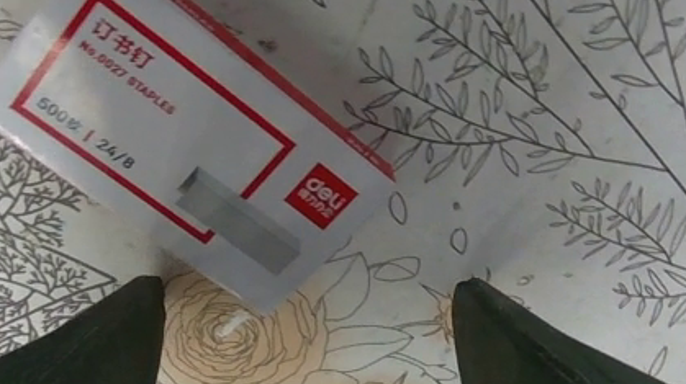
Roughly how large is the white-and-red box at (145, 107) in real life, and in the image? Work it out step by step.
Real size: about 6.7 cm
Opposite edges: (36, 16), (326, 259)
Apparent size = sqrt((326 - 36)^2 + (259 - 16)^2) = 378 px
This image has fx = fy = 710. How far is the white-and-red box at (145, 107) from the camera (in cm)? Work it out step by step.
Depth = focal length * real size / apparent size = 710 * 6.7 / 378 = 12.6 cm
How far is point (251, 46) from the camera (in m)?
0.130
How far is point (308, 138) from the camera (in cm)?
12.7
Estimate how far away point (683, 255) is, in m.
0.153
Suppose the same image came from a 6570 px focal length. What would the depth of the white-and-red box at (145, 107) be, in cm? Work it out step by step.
Depth = focal length * real size / apparent size = 6570 * 6.7 / 378 = 116.5 cm
